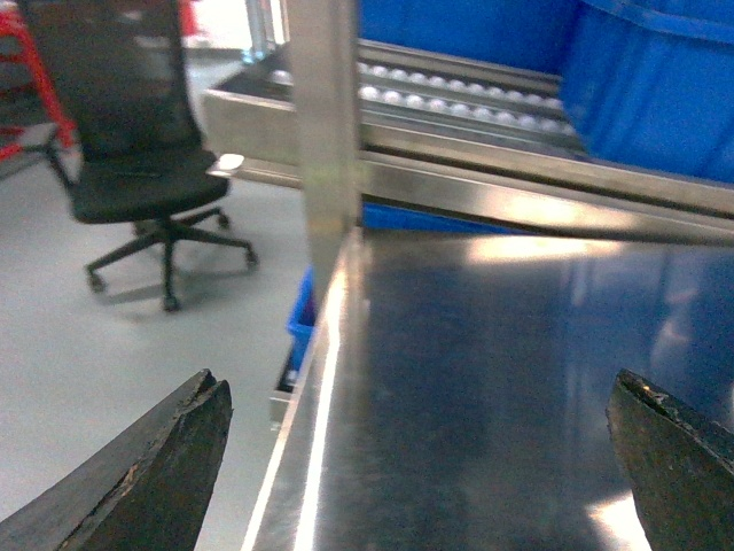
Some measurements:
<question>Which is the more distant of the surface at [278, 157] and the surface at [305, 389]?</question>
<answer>The surface at [278, 157].</answer>
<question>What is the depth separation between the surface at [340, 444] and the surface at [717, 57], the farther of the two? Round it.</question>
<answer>7 inches.</answer>
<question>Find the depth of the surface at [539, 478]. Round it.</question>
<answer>11 inches.</answer>
